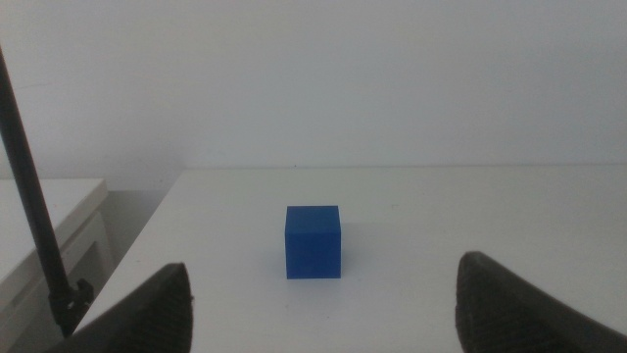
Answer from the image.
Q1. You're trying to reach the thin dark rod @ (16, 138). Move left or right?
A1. Left.

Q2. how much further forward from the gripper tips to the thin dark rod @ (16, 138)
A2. ~11.2 inches.

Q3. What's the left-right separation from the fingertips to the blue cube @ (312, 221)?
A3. Left 0.2 inches.

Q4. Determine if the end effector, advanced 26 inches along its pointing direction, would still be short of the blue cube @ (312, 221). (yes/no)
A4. No.

